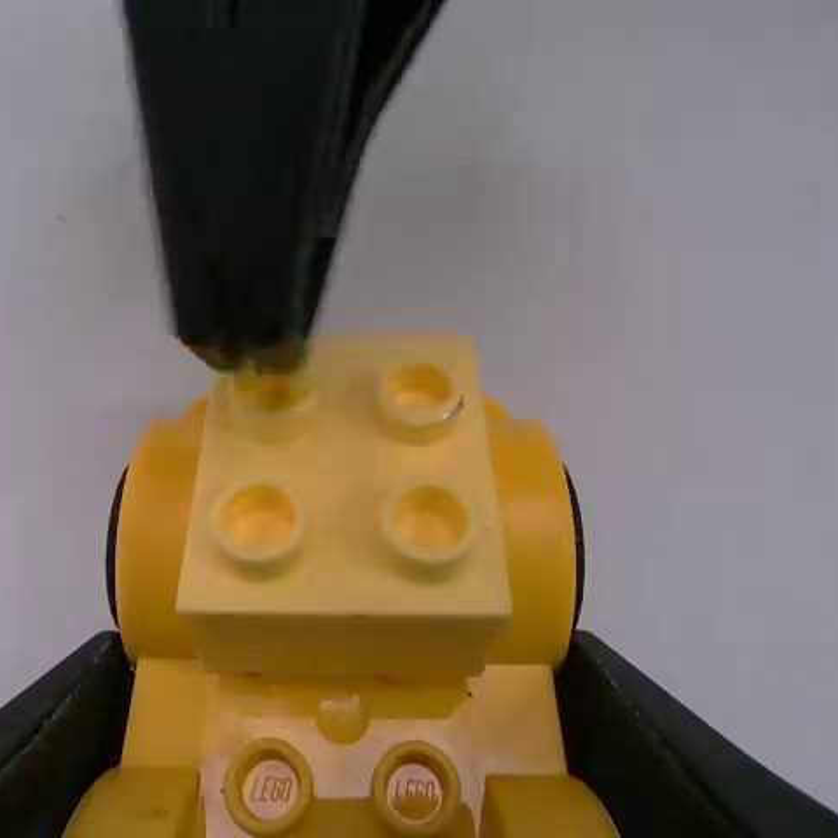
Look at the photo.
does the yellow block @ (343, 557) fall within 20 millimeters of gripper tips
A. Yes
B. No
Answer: B. No
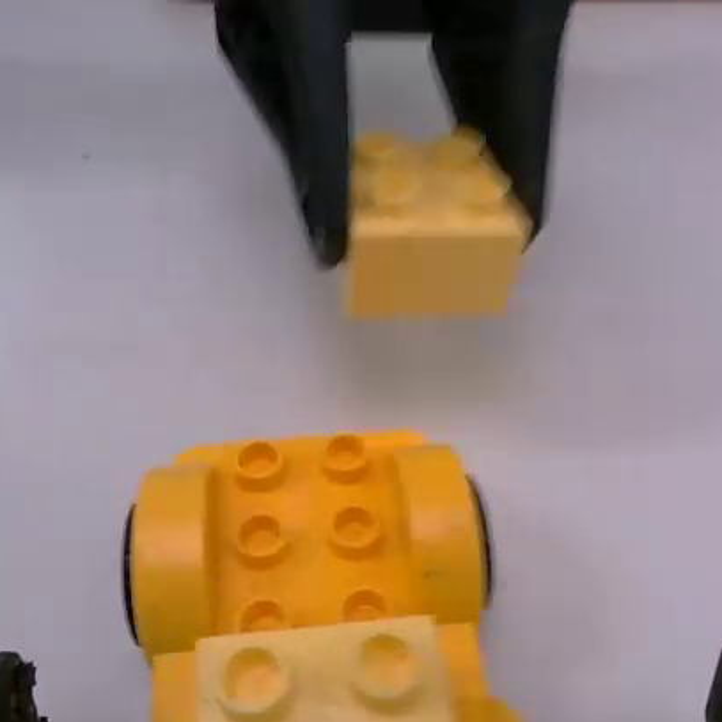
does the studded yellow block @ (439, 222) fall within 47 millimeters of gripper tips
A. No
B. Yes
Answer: A. No
